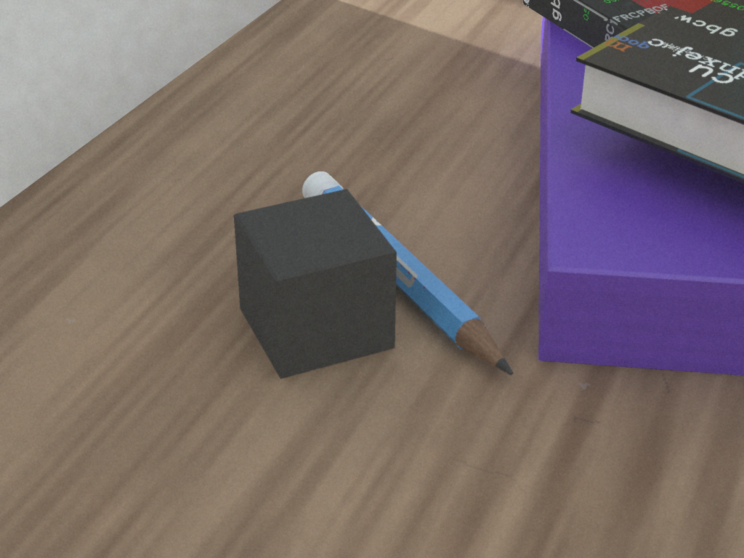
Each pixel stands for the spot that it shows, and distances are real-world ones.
Tell me how far it is between the spot at pixel 635,152 and the spot at pixel 487,451. -> Best guess: 93 millimeters.
In terms of depth, which comes first from the camera: the spot at pixel 74,27 or the spot at pixel 511,467? -> Going with the spot at pixel 511,467.
please estimate depth for the block near 316,282 -> Somewhere near 281 millimeters.
Okay, the spot at pixel 487,451 versus the spot at pixel 635,152: which one's closer to the camera? -> Closer: the spot at pixel 487,451
What is the distance between the camera and the spot at pixel 554,114? -> Around 338 millimeters.
